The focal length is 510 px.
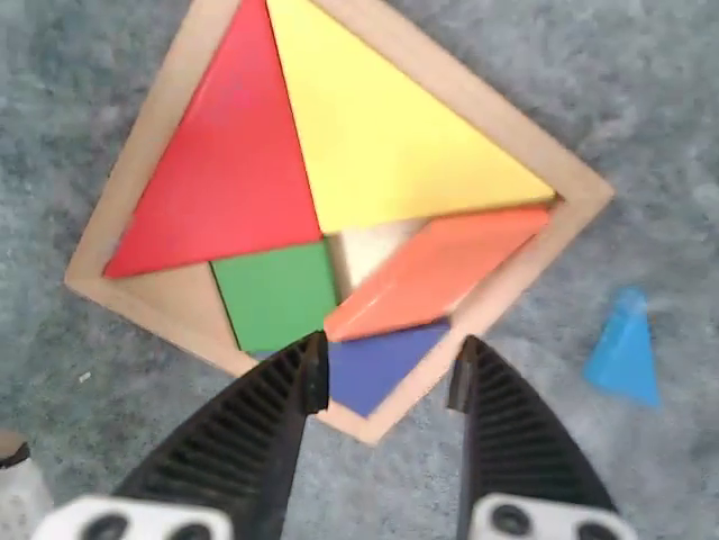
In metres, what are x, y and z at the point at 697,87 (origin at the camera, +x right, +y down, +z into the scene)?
(0.091, -0.051, 0.142)

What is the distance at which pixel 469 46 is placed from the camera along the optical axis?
13.8cm

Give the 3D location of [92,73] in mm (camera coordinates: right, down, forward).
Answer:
(-77, -55, 142)

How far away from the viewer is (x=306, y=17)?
129 millimetres

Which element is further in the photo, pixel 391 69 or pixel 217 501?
pixel 391 69

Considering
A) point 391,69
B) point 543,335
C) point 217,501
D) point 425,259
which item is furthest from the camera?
point 543,335

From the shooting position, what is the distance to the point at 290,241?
153 millimetres

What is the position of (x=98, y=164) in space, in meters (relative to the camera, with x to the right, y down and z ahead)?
(-0.081, -0.032, 0.152)

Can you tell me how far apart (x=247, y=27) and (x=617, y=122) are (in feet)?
0.35

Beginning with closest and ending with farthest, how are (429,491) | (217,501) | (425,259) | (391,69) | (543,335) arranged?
(217,501) → (391,69) → (425,259) → (543,335) → (429,491)

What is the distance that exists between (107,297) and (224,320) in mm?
38

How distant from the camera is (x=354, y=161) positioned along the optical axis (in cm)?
14.3

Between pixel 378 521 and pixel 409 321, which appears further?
pixel 378 521

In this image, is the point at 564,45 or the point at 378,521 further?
the point at 378,521

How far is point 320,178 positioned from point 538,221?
0.07 meters

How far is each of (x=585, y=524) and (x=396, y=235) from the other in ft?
0.33

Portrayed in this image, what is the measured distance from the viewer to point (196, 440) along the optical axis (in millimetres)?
90

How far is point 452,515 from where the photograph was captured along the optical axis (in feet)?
0.72

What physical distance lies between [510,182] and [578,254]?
0.04 m

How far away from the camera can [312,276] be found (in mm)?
158

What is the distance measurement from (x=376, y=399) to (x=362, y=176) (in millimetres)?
81

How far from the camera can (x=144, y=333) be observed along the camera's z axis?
17.9 centimetres

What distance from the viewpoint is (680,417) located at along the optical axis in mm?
195
